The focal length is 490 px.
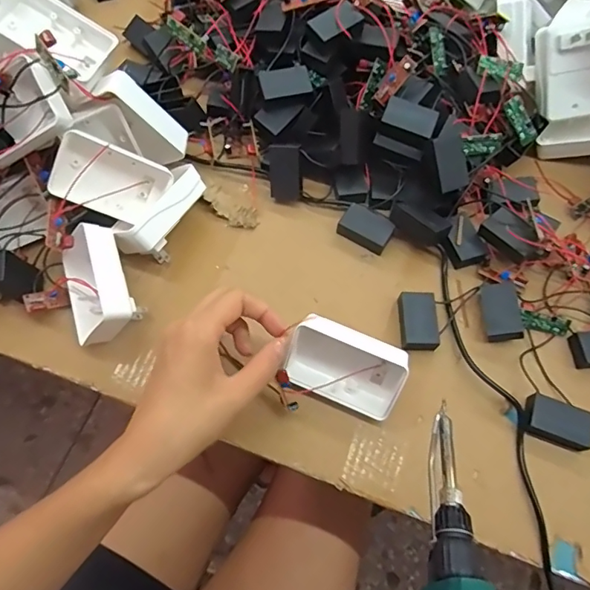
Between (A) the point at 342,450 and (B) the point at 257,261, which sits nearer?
(A) the point at 342,450

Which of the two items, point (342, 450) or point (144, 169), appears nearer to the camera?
point (342, 450)

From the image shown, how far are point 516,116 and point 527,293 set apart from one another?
16.7cm

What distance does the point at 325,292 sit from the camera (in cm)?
44.0

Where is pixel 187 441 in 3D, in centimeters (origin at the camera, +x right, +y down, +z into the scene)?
(-6.7, 9.0, 30.1)

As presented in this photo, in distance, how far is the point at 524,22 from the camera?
0.467 meters

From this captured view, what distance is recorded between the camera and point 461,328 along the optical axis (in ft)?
1.402

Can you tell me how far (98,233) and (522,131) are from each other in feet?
1.290

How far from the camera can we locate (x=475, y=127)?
0.450m

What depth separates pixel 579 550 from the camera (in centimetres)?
35.4

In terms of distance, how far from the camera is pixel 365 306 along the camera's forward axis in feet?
1.424

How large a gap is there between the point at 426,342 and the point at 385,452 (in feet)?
0.312

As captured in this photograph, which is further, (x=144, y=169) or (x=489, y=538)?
(x=144, y=169)

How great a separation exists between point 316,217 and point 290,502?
295 millimetres

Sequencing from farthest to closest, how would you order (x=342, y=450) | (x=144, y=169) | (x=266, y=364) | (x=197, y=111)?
(x=197, y=111) → (x=144, y=169) → (x=342, y=450) → (x=266, y=364)

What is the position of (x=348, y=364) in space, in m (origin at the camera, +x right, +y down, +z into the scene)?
(0.044, 0.057, 0.402)

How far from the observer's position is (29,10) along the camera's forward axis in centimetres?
39.6

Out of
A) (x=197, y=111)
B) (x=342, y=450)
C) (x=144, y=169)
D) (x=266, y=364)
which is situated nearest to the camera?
(x=266, y=364)

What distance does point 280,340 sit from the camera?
354mm

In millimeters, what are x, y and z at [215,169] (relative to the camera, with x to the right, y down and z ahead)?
(-79, -124, 480)

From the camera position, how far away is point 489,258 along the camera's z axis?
1.454 ft

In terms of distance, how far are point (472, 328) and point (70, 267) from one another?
0.351 m

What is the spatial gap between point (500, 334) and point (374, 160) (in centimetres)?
20.0
